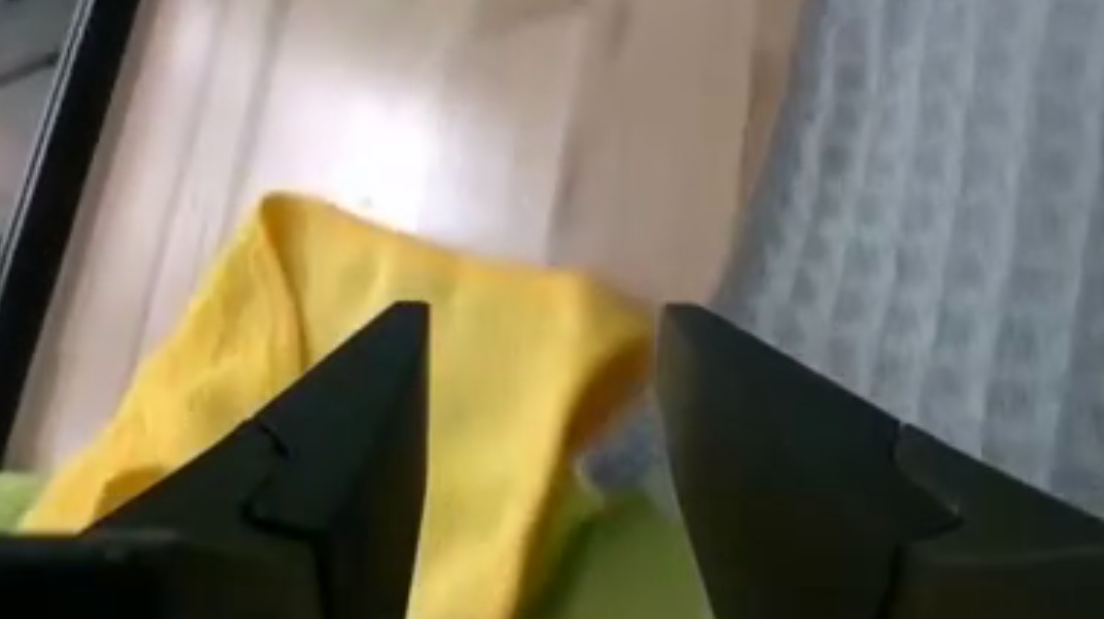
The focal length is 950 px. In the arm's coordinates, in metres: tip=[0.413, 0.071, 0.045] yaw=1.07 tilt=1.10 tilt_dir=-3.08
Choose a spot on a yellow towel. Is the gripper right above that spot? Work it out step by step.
Yellow towel: pixel (535, 337)
Where the gripper would land: (812, 435)
Error right in the image ≈ -0.046 m
Error up in the image ≈ 0.026 m
Image right, in the arm's axes = (cos(yaw), sin(yaw)) = (cos(1.07), sin(1.07)) = (0.480, 0.877)
Image up, in the arm's axes = (-sin(yaw), cos(yaw)) = (-0.877, 0.480)
Move = error right × image right + error up × image up = -0.046 × (0.480, 0.877) + 0.026 × (-0.877, 0.480) = (-0.045, -0.028) m
Target = tip + move = (0.413, 0.071) + (-0.045, -0.028) = (0.368, 0.043) m
Distance to move = √((-0.045)² + (-0.028)²) = 0.053 m
Lined up (within 0.02 m)? 0.053 ≥ 0.02, so no
